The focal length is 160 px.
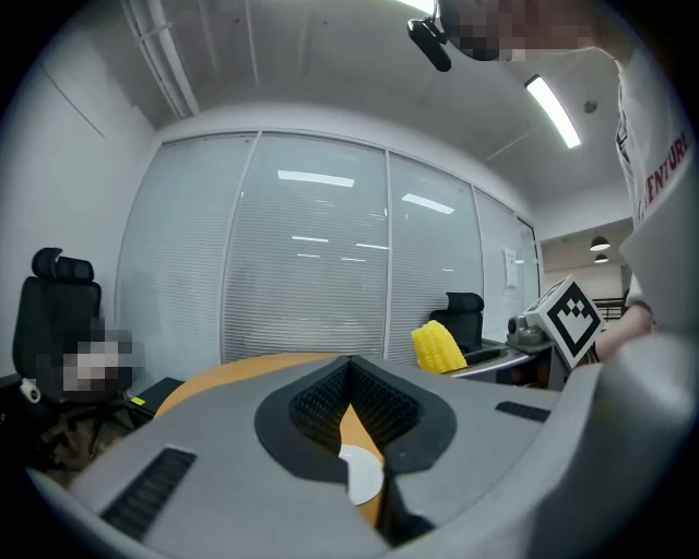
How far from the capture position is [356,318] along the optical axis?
104.9cm

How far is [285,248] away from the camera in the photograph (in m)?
0.993

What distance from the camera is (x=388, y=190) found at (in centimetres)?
119.9

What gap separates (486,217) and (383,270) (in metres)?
1.528

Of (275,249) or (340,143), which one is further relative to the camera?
(340,143)

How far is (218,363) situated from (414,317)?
1.369m

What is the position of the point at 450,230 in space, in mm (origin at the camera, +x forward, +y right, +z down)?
(1321, 918, -412)

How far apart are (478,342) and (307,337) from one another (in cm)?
130.9

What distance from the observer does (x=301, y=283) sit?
3.261 ft

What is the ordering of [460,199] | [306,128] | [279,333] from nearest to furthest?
[279,333]
[306,128]
[460,199]

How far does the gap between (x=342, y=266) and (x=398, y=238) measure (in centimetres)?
47.5

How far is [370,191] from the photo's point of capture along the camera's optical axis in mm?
1168

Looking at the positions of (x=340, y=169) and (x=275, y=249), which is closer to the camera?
(x=275, y=249)

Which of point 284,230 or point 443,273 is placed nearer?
point 284,230

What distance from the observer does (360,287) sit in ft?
3.529

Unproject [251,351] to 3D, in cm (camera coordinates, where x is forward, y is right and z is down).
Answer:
(88.1, -59.7, 46.1)

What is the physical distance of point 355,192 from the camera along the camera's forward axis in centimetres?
113.9

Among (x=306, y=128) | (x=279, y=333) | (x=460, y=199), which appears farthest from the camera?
(x=460, y=199)

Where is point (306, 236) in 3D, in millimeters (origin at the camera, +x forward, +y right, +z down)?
(1029, -273, -260)

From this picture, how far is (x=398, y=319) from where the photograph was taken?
1112 millimetres

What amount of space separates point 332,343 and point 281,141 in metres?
1.581

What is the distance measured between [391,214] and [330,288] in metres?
0.719

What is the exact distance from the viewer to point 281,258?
3.218 ft
